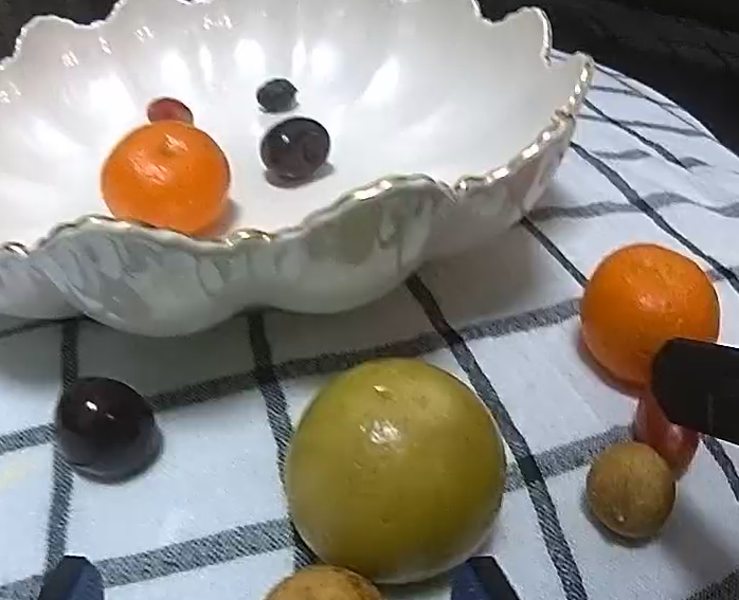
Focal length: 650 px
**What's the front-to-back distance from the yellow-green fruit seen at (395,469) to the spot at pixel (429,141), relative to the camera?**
17.4 cm

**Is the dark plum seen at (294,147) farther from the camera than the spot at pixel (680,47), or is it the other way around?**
The spot at pixel (680,47)

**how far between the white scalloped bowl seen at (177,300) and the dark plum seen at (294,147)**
12.3 cm

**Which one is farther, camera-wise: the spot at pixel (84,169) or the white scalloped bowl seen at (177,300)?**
The spot at pixel (84,169)

